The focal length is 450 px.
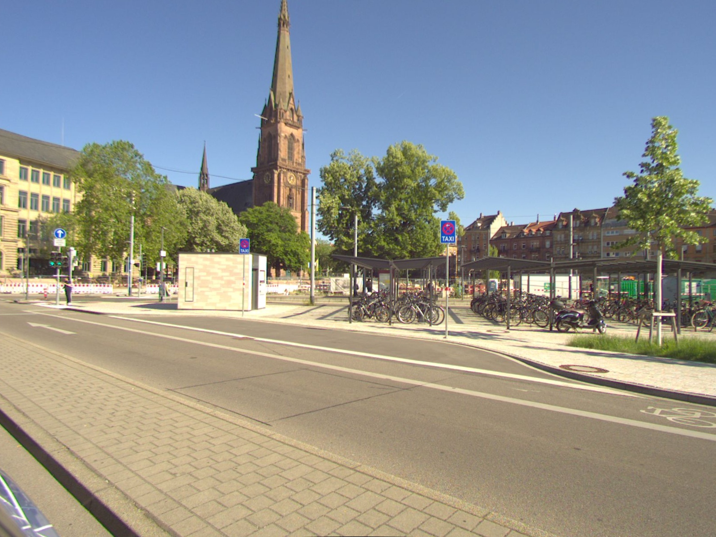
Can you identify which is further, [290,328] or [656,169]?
[290,328]

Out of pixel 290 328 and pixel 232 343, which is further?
pixel 290 328

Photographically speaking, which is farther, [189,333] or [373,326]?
[373,326]

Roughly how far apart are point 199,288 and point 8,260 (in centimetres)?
6251

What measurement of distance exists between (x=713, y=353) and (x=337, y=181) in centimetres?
5697

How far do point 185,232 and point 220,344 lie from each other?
60.8 m

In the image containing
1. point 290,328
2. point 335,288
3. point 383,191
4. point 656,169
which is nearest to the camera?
point 656,169

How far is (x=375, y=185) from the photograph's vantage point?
6591 centimetres

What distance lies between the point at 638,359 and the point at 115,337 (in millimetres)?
12672

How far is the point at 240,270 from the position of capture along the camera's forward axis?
22134 millimetres

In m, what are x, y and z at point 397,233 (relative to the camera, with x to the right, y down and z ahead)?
(5.40, -4.68, 61.53)

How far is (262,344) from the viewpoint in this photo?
11.3 metres

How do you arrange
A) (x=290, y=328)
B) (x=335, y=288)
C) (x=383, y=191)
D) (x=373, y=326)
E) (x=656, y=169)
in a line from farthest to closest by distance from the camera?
(x=383, y=191) > (x=335, y=288) > (x=373, y=326) > (x=290, y=328) > (x=656, y=169)

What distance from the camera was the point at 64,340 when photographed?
10897 mm

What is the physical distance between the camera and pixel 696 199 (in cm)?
1059

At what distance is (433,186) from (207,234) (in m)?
37.7

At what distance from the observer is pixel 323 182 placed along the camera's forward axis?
62.0 m

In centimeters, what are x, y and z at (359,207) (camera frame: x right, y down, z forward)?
(15, -827, 6212)

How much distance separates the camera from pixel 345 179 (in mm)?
63273

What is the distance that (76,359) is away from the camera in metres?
8.08

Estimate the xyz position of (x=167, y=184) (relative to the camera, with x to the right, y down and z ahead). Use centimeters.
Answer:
(-2863, -1231, 6715)

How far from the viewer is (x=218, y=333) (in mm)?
13541

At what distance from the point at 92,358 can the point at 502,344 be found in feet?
30.2
